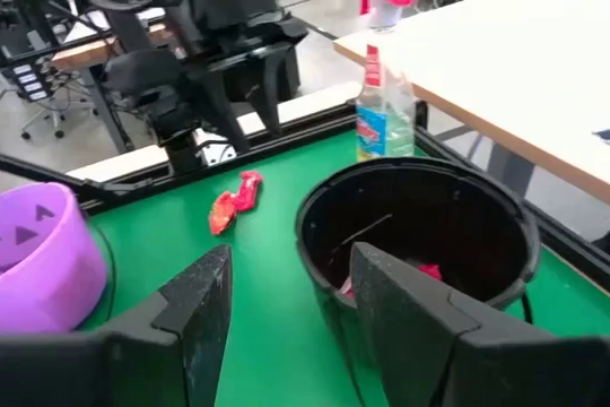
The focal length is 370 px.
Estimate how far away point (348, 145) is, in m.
0.62
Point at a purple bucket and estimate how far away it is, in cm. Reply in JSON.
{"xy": [34, 275], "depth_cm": 36.2}
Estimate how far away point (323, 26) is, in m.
3.69
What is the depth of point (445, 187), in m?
0.34
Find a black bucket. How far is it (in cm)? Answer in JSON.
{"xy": [416, 205], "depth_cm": 37.1}
